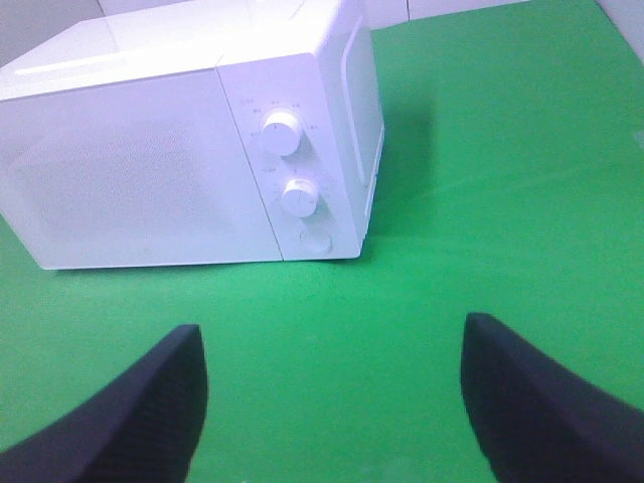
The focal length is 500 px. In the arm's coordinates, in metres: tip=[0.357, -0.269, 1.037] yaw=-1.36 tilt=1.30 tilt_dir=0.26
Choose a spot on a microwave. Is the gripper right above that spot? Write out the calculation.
Microwave: pixel (192, 151)
Where the gripper would land: below the picture
Error right in the picture: about -0.141 m
Error up in the picture: about 0.368 m
Picture right, in the arm's axes = (cos(yaw), sin(yaw)) = (cos(-1.36), sin(-1.36)) = (0.209, -0.978)
Picture up, in the arm's axes = (-sin(yaw), cos(yaw)) = (0.978, 0.209)
Move = error right * picture right + error up * picture up = -0.141 * (0.209, -0.978) + 0.368 * (0.978, 0.209) = (0.330, 0.215) m
Goal = tip + move = (0.357, -0.269) + (0.330, 0.215) = (0.687, -0.054) m
Length of the move = sqrt(0.330^2 + 0.215^2) = 0.394 m
Lined up (within 0.02 m)? 0.394 >= 0.02, so no
